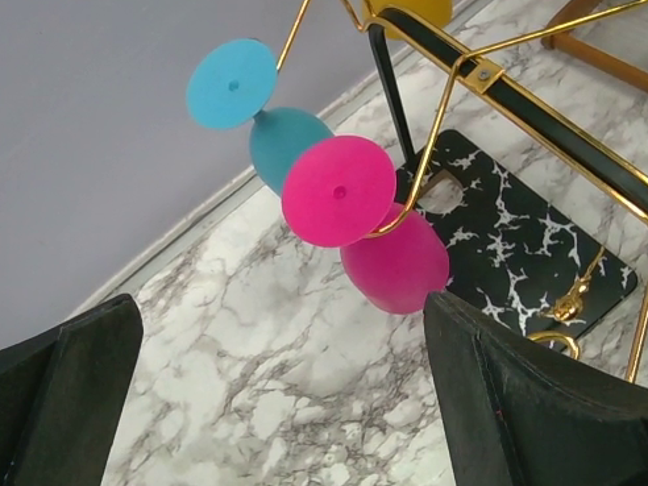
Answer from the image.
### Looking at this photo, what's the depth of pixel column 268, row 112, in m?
Somewhere near 0.426 meters.

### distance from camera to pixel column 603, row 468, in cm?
Estimated at 6.4 centimeters.

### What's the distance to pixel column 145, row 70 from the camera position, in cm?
It's roughly 52.6 centimeters from the lens.

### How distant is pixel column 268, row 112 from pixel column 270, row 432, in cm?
Best guess: 34.2 centimeters.

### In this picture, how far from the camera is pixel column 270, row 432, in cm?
Maybe 56.0 centimeters.

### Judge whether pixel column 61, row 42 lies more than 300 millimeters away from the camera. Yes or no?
yes

